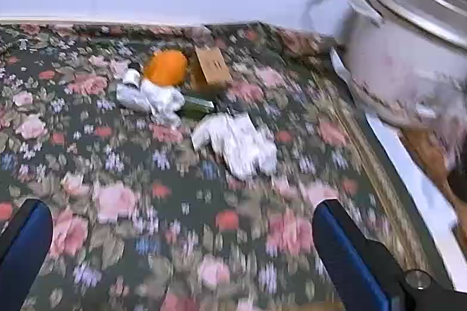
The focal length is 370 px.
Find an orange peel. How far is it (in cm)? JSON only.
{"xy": [165, 67], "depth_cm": 56.5}
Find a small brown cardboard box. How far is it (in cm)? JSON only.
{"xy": [212, 67], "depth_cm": 53.5}
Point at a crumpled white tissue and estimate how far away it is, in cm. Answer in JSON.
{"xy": [237, 143], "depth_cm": 44.4}
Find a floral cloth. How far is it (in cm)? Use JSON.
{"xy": [121, 198], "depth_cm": 40.9}
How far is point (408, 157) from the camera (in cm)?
51.2
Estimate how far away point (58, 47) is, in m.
0.644
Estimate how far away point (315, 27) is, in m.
0.704
